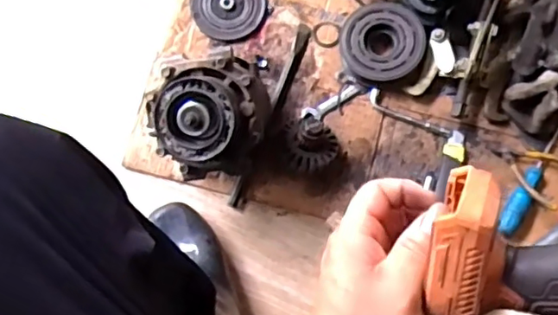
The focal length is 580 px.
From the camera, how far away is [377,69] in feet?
2.53

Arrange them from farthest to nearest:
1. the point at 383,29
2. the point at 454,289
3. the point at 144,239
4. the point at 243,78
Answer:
the point at 383,29 > the point at 243,78 > the point at 144,239 > the point at 454,289

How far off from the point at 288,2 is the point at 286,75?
112mm

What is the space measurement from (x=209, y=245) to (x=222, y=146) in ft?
0.51

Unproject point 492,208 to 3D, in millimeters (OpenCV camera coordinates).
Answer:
(113, 27, 303)

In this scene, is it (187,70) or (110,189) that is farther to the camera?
(187,70)

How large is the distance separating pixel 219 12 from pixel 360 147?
0.28 meters

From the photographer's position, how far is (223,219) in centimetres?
77.9

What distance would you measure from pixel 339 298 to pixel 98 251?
15.0 cm

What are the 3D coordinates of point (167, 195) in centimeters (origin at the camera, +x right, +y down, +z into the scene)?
(-15.0, 5.1, 78.6)

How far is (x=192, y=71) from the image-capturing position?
2.161 ft

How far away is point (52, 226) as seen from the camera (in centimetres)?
34.2

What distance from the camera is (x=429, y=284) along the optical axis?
0.32 meters

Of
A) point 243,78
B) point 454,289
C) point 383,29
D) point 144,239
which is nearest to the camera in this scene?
point 454,289

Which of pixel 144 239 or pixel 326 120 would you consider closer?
pixel 144 239

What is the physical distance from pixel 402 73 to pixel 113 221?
1.676 feet

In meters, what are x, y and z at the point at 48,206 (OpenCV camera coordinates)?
(-0.136, 0.029, 0.347)

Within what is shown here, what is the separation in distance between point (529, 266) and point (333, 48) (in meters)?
0.56

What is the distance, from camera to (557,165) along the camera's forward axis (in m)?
0.75

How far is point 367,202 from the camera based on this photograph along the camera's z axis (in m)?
0.35

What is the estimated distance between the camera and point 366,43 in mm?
789

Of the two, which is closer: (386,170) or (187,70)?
(187,70)

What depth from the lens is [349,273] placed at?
322 mm
